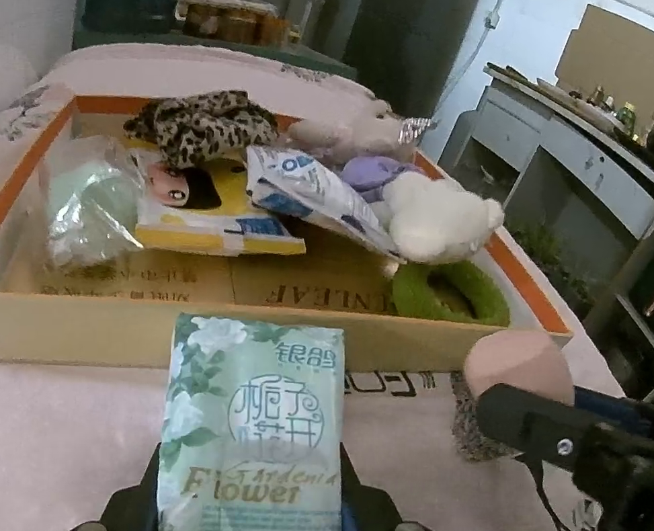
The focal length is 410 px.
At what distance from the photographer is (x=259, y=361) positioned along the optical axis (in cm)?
10.5

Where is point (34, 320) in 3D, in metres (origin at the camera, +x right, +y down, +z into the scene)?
(-0.091, 0.014, 0.105)

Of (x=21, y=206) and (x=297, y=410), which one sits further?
(x=21, y=206)

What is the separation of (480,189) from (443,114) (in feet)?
3.24

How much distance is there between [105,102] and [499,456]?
1.105ft

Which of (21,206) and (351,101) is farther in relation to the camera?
(351,101)

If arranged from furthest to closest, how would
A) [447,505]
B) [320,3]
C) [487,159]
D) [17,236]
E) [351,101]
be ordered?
1. [320,3]
2. [487,159]
3. [351,101]
4. [17,236]
5. [447,505]

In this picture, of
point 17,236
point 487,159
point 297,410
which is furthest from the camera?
point 487,159

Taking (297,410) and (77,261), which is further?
(77,261)

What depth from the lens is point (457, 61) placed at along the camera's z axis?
7.385ft

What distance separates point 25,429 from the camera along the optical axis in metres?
0.10

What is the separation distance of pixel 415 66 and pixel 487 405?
8.114ft

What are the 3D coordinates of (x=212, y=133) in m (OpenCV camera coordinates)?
(-0.056, -0.071, 0.204)

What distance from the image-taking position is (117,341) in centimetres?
12.1

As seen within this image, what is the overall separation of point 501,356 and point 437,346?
3.8 cm

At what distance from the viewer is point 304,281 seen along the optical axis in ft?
0.67

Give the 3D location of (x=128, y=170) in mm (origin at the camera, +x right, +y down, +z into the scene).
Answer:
(-84, -45, 164)

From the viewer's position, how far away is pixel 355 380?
167mm

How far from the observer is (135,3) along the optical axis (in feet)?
2.86

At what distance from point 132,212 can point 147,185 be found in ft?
0.10

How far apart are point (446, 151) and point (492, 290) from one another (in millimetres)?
1809

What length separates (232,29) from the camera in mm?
1010

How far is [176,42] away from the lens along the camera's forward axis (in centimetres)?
94.6
